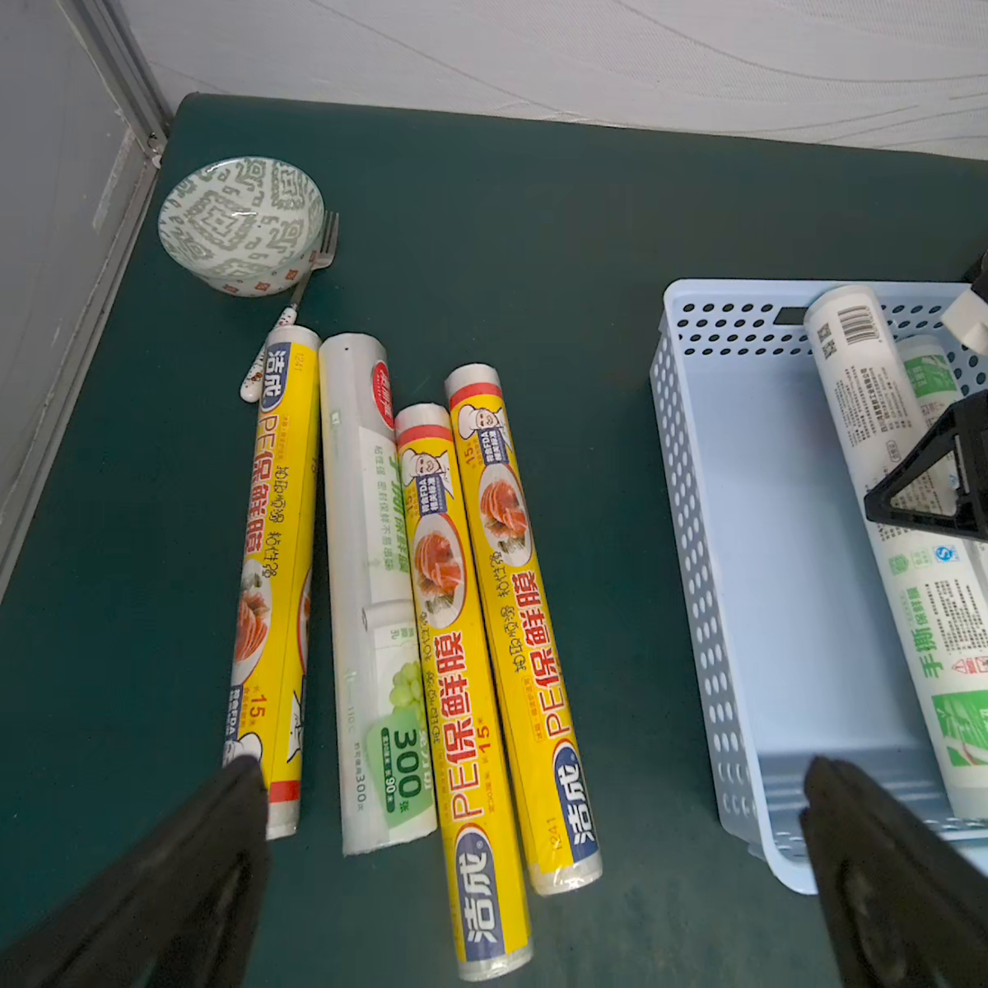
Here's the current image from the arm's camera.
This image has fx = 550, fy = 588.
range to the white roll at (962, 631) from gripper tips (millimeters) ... 318
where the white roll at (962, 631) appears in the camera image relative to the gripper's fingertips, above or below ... above
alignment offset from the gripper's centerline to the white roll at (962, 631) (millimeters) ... 234 right, 124 down
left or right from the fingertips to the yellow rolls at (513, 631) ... left
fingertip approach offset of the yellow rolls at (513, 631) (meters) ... 0.189
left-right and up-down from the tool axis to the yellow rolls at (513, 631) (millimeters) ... 19 left, 134 down
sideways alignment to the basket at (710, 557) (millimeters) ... 92 right
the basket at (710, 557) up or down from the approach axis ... down
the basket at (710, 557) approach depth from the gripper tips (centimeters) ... 19.4
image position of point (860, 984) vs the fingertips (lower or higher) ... lower
